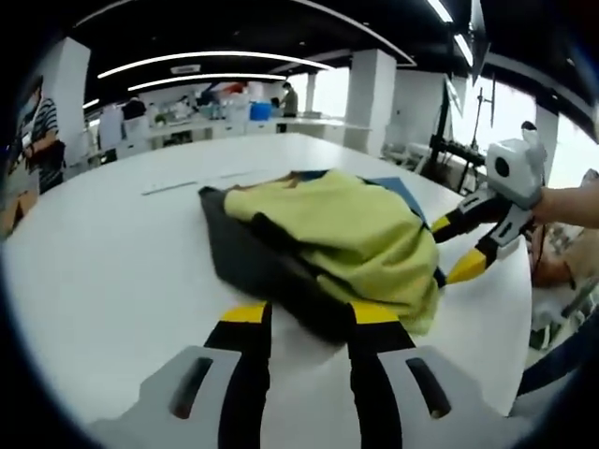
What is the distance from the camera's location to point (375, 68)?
2.76 meters

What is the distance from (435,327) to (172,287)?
0.24m

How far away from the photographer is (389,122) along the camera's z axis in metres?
3.58

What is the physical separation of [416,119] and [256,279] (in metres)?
4.58

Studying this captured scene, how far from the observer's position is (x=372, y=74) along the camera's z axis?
2.87m

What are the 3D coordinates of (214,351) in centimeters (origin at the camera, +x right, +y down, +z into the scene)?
(-3.7, 5.1, 6.0)

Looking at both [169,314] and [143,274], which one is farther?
[143,274]

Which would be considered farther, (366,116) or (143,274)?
(366,116)

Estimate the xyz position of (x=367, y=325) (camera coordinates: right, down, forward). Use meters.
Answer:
(0.029, 0.051, 0.085)

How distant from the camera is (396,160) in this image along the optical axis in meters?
2.90

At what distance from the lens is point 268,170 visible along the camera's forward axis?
435 mm

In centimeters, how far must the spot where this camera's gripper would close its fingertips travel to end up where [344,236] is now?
5.5

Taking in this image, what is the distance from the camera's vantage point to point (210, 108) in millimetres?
3851

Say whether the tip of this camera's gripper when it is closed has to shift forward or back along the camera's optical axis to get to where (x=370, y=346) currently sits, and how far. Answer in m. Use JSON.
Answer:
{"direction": "back", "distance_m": 0.055}

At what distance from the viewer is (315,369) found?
103 mm

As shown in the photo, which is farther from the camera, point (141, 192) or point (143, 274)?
point (141, 192)

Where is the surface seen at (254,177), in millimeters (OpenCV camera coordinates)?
(-110, -92, 392)

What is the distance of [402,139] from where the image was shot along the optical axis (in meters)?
3.72

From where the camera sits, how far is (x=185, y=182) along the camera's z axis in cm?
35.1

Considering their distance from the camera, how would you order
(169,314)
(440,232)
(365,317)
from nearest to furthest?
(365,317) < (169,314) < (440,232)

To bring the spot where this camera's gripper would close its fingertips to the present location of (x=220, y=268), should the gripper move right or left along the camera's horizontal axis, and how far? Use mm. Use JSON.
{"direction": "left", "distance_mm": 77}

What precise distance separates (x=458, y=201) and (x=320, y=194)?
44.0 cm

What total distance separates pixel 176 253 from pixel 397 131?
4658mm

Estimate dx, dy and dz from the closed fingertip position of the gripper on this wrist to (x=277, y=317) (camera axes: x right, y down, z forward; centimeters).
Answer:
(-2.0, 2.1, 1.2)

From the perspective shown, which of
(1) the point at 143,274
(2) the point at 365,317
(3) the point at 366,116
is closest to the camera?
(2) the point at 365,317

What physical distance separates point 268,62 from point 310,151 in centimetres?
556.8

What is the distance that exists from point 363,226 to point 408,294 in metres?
0.06
